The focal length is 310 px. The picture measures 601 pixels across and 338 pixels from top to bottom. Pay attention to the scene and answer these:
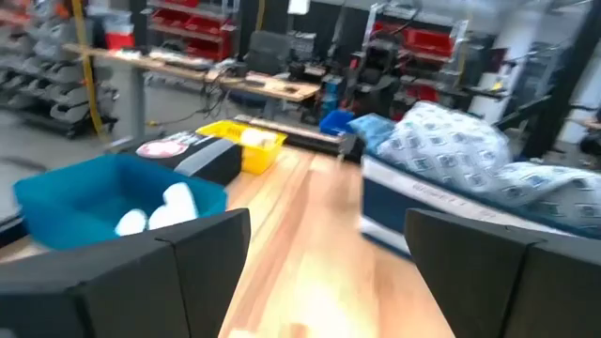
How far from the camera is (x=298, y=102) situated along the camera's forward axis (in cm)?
191.6

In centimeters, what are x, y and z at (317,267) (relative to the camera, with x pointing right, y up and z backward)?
(1.8, -11.7, -37.1)

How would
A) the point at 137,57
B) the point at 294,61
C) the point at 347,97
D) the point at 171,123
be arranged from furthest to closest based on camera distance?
the point at 171,123, the point at 294,61, the point at 137,57, the point at 347,97

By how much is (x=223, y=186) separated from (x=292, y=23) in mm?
3800

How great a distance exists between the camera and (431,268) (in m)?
0.090

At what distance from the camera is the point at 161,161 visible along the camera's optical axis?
0.417m

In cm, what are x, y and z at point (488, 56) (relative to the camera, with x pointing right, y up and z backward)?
(216.3, 133.6, -350.6)

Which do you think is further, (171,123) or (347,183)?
(171,123)

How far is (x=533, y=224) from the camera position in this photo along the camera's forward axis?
0.311 meters

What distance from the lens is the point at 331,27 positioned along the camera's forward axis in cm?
375.2

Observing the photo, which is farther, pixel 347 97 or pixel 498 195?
pixel 347 97

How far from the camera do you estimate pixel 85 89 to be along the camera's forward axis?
97.87 inches

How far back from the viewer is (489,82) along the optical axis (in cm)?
353.4

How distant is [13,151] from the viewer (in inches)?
83.97

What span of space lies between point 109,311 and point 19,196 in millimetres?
374

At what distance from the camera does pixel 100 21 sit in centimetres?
215.6

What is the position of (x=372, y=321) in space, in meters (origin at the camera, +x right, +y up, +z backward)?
(0.071, -0.153, -0.308)

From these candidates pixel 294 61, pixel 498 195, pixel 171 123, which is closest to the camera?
pixel 498 195

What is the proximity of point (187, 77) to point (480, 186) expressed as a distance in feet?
6.562

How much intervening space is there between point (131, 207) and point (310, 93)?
1767 millimetres

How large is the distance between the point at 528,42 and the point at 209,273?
185.63 inches

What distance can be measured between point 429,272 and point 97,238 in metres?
0.288

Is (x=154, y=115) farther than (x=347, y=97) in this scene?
Yes
